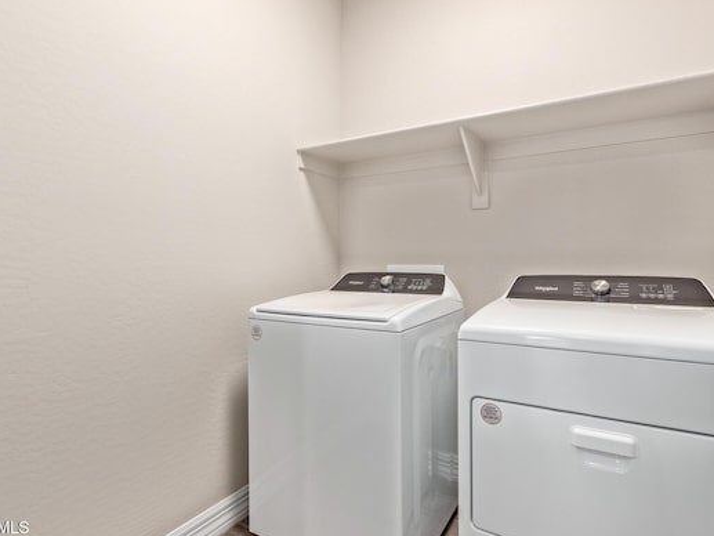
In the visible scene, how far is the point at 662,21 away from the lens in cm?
138

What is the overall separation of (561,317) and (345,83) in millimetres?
1713

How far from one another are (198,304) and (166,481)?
0.58 metres

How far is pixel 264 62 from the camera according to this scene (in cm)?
167

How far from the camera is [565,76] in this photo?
1552 mm

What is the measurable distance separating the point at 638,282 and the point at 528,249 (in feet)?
1.42

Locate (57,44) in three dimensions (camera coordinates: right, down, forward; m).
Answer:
(-0.78, -0.59, 1.05)

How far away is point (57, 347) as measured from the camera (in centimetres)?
107

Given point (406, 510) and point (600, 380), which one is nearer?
point (600, 380)

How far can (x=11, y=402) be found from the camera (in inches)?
38.9

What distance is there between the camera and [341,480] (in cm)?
123

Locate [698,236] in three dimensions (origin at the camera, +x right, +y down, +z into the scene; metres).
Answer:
(1.23, -0.11, 1.35)

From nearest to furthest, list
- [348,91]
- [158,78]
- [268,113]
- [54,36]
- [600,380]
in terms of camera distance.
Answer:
[600,380] → [54,36] → [158,78] → [268,113] → [348,91]

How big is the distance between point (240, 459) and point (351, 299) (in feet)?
2.50

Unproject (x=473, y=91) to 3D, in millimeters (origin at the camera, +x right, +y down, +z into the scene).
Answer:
(537, -812, 1762)

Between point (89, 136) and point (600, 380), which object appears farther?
point (89, 136)

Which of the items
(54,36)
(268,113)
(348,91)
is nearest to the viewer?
(54,36)

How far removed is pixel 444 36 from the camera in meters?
1.83

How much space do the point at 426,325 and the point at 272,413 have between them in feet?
1.99

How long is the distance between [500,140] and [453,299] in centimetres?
75

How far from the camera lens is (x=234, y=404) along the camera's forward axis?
1.55 m

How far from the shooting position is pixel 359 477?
3.95ft

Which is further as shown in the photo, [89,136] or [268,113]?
[268,113]
